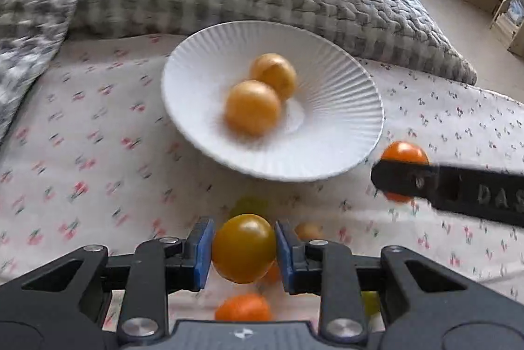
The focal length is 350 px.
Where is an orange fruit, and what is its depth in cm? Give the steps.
Location: (252, 108)
Opposite edges: (227, 100), (280, 115)
Apparent span = √((280 - 227)² + (115 - 100)²) = 55 px
Real span ≈ 4.7 cm
Depth = focal length × real span / apparent span = 350 × 4.7 / 55 = 29.9 cm
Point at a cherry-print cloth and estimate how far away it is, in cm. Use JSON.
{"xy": [94, 162], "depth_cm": 28.2}
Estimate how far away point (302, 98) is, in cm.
35.7
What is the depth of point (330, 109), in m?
0.339
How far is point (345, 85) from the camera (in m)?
0.348
